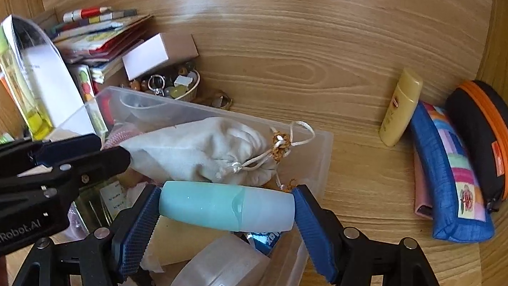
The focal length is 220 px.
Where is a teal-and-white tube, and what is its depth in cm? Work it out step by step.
Location: (224, 206)
Edges: (225, 231), (229, 184)
Size in pixels = √((229 - 225)² + (231 - 184)²) = 47 px
Real size ≈ 2.4 cm
Depth = focal length · real size / size in pixels = 220 · 2.4 / 47 = 11.2 cm
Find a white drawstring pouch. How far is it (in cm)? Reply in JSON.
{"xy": [203, 145], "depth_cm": 12.4}
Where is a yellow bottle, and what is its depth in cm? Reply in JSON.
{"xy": [402, 107], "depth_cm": 19.8}
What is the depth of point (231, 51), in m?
0.28
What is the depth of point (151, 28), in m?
0.29
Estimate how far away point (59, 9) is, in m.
0.30
